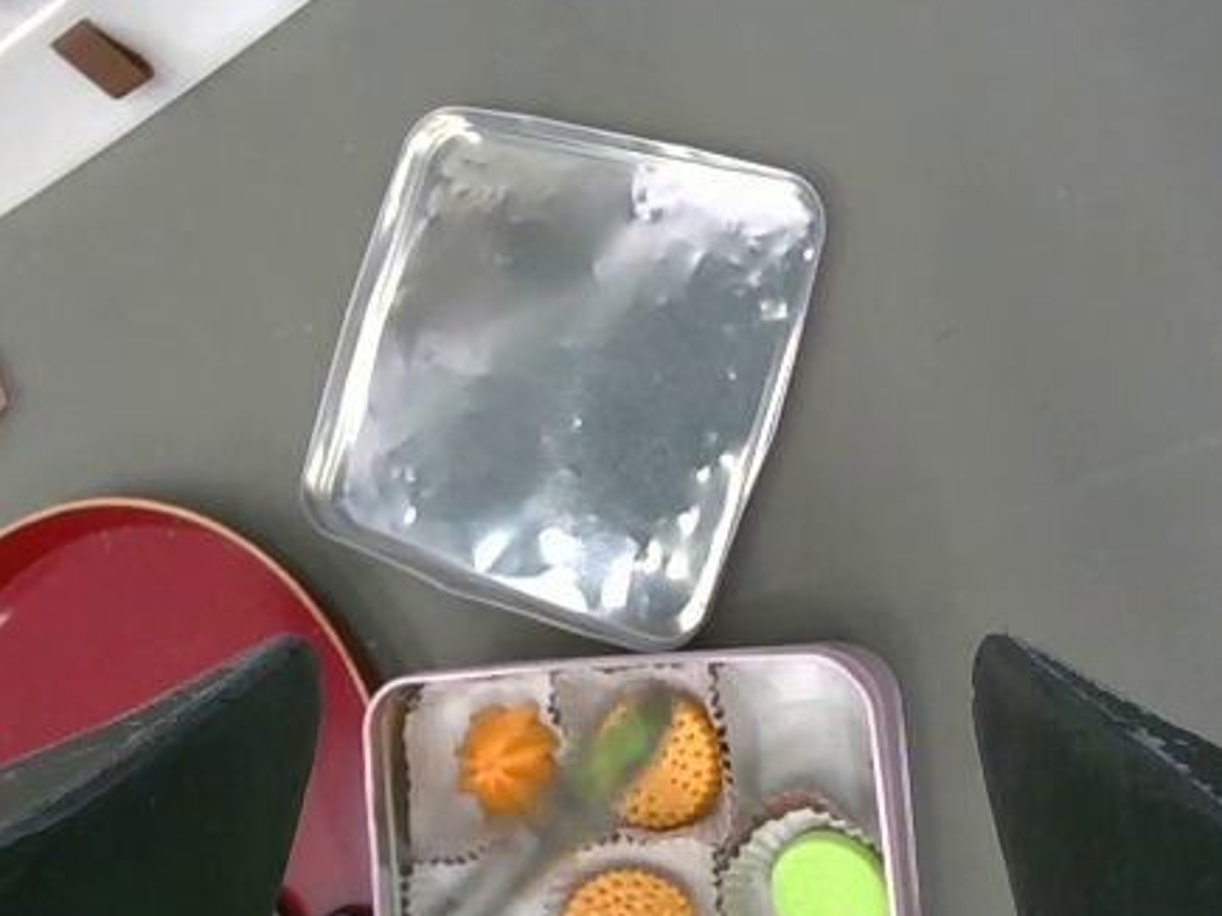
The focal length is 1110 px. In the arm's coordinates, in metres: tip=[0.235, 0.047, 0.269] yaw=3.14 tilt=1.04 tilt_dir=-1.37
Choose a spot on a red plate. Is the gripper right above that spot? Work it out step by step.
Red plate: at (85, 642)
Spot straight below the gripper: (891, 659)
Error right in the image ≈ -0.363 m
Error up in the image ≈ 0.006 m
Image right, in the arm's axes = (cos(yaw), sin(yaw)) = (cos(3.14), sin(3.14)) = (-1.000, 0.002)
Image up, in the arm's axes = (-sin(yaw), cos(yaw)) = (-0.002, -1.000)
Move = error right × image right + error up × image up = -0.363 × (-1.000, 0.002) + 0.006 × (-0.002, -1.000) = (0.363, -0.007) m
Target = tip + move = (0.235, 0.047) + (0.363, -0.007) = (0.598, 0.040) m
Length of the move = √(0.363² + (-0.007)²) = 0.363 m
Lined up (within 0.02 m)? 0.363 ≥ 0.02, so no
